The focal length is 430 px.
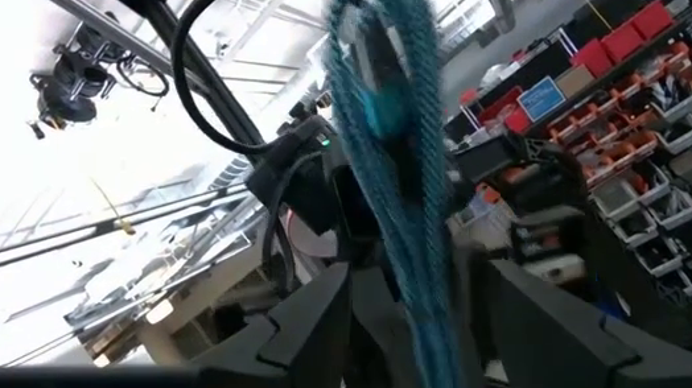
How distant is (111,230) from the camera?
3305 mm

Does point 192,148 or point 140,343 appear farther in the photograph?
point 140,343

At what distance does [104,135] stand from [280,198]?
3591 mm

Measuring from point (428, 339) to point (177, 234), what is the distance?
5412 mm

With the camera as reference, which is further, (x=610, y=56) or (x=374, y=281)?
(x=610, y=56)

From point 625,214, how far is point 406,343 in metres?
2.413

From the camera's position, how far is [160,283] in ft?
17.110

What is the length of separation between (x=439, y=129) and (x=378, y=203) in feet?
0.081

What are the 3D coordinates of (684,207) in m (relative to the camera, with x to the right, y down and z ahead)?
(1.690, 0.068, 2.003)

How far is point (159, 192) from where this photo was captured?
174.30 inches

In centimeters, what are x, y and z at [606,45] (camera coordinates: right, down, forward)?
(135.8, -77.4, 214.4)

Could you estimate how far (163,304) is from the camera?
521.2 cm

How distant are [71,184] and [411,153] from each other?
4129 mm

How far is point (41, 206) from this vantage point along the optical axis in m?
3.560

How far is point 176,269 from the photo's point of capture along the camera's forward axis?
17.259ft

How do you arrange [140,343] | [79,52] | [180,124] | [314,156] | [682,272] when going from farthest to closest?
[140,343] > [180,124] > [79,52] > [682,272] > [314,156]

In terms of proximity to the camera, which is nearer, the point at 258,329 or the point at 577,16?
the point at 258,329

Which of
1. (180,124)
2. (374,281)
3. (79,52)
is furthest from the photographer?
(180,124)

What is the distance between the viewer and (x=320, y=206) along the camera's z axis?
275 mm

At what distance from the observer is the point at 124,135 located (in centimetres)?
350.8

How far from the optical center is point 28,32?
2444 millimetres

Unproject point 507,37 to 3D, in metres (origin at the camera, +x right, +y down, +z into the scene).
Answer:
(1.651, -1.593, 4.282)

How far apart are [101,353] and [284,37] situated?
4.124 meters
